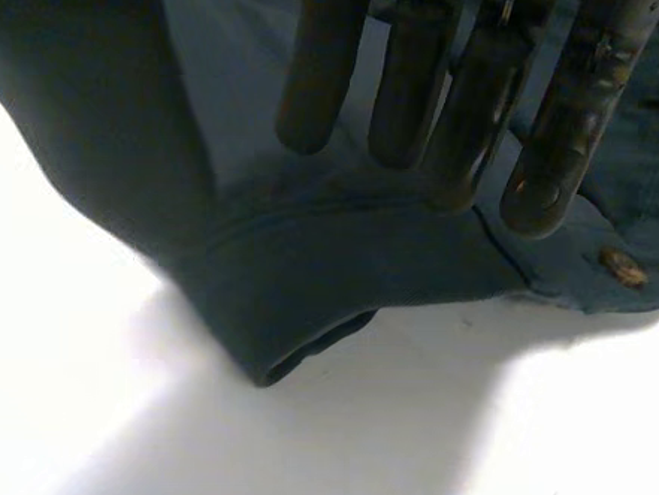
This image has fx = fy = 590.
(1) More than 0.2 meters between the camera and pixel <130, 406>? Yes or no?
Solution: no
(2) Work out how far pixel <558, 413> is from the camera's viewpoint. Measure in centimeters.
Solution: approximately 16.3 centimeters
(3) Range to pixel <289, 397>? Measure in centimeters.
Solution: approximately 14.1 centimeters
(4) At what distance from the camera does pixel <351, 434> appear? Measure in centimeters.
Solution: approximately 13.9 centimeters
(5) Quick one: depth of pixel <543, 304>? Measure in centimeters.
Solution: approximately 20.1 centimeters
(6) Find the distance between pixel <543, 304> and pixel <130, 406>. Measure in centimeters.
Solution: approximately 13.8 centimeters
